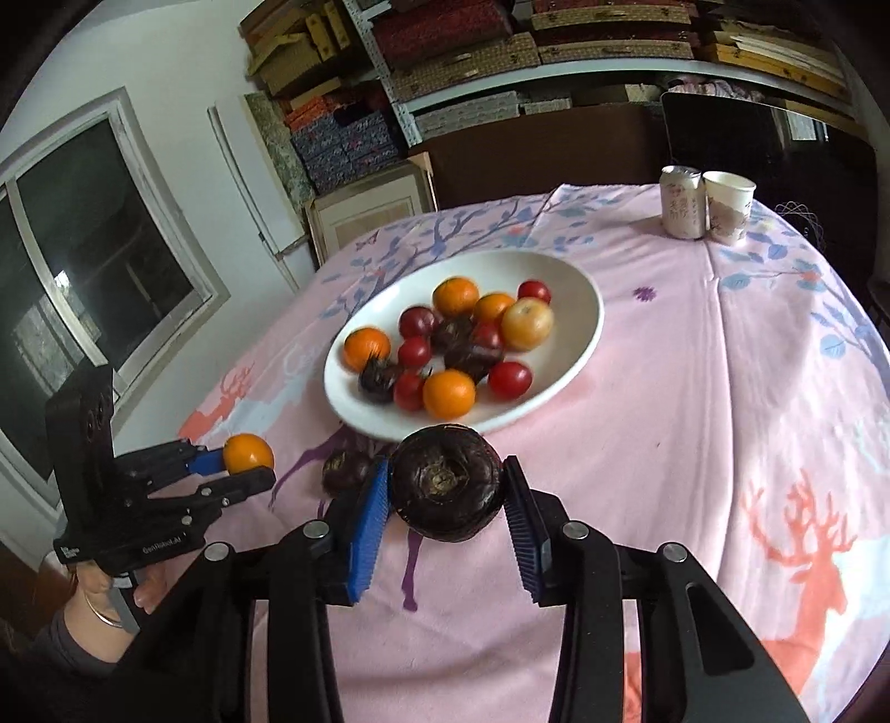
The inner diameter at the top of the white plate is 24.6cm.
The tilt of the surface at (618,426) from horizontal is 0 degrees.
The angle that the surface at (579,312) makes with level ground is 39 degrees.
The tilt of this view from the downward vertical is 52 degrees.
